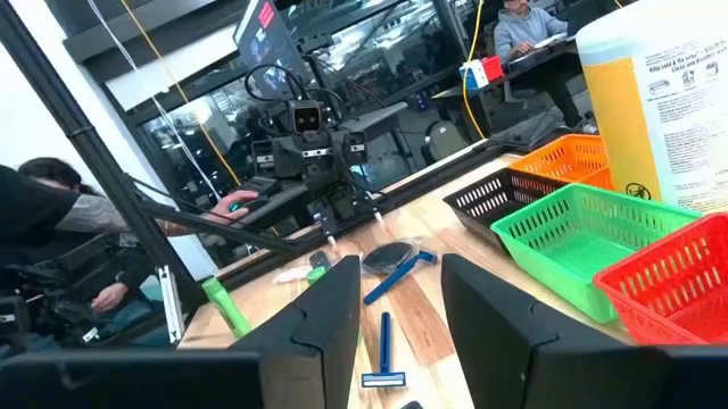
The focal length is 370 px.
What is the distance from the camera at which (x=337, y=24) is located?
10.758 ft

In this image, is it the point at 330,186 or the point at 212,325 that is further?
the point at 330,186

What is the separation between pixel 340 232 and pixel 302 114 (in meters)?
0.27

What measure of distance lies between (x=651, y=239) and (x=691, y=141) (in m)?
0.09

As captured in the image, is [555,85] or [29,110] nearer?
[29,110]

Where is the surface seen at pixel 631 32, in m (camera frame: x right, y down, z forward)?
(0.205, -0.135, 0.288)

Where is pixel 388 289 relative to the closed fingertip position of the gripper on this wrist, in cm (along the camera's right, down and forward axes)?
(1.2, 9.4, 38.0)

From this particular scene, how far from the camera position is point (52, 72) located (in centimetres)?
58.3

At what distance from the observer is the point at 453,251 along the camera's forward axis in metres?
0.51

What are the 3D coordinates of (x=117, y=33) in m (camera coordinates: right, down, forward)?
(-2.075, -1.397, 2.988)

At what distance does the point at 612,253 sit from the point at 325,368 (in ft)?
1.30

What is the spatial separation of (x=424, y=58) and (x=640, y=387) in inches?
145.64

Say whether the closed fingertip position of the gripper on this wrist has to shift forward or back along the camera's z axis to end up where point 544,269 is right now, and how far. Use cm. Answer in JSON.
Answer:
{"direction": "forward", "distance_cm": 22.4}

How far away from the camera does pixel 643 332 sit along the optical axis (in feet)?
0.79

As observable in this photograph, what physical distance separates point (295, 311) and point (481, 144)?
2.818ft

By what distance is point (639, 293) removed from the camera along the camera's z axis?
0.27 meters

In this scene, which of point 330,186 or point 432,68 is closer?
point 330,186

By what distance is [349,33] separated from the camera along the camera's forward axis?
330.3 centimetres

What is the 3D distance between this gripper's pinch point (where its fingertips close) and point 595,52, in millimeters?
310

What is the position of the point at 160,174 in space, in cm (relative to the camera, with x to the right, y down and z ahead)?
(-189.0, -26.7, 329.8)

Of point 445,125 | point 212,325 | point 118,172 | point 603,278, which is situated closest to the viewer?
point 603,278

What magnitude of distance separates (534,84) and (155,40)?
3108mm

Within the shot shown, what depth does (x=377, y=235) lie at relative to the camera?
671mm

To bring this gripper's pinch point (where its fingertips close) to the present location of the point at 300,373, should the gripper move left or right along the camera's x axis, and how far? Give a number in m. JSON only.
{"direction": "left", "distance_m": 0.019}

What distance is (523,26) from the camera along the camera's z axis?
8.509ft

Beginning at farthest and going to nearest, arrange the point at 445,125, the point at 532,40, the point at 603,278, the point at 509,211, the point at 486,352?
the point at 445,125 > the point at 532,40 > the point at 509,211 > the point at 603,278 > the point at 486,352

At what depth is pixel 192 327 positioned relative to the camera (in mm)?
640
